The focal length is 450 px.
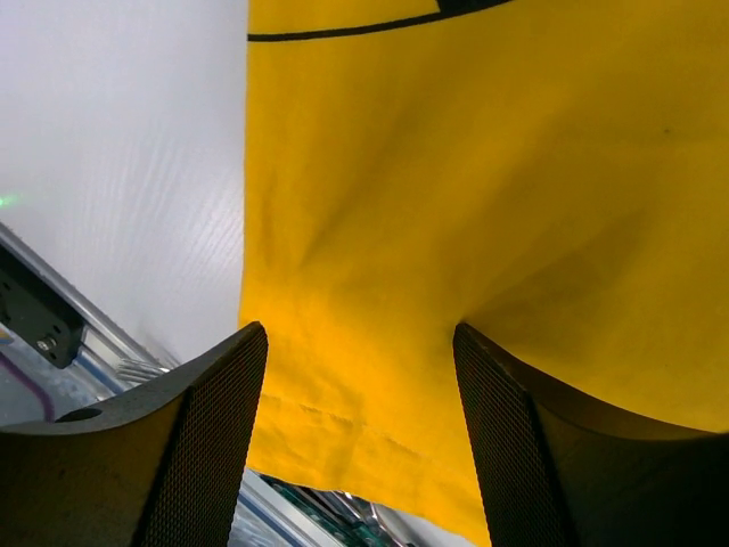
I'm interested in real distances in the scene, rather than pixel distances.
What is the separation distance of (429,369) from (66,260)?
211 millimetres

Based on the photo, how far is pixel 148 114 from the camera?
158 mm

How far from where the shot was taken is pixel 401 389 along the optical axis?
0.563 feet

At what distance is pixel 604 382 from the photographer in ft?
0.43

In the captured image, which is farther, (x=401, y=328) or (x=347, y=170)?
(x=401, y=328)

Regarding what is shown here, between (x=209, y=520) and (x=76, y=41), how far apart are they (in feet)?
0.53

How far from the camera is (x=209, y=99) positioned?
143 mm

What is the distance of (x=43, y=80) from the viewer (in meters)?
0.17

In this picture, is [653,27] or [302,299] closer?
[653,27]

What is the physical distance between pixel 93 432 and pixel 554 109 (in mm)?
103

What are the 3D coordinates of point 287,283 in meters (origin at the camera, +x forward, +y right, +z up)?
(0.166, -0.029, -0.004)

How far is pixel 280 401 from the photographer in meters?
0.20

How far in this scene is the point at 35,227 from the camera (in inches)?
9.45

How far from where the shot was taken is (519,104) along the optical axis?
0.10 m

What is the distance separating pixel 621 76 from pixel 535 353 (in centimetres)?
8.0

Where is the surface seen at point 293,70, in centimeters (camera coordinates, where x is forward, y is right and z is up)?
(12.1, -2.0, 5.5)

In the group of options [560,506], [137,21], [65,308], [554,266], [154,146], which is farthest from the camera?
[65,308]

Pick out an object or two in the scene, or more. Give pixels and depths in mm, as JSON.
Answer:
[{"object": "cloth", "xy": [456, 205], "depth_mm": 121}]
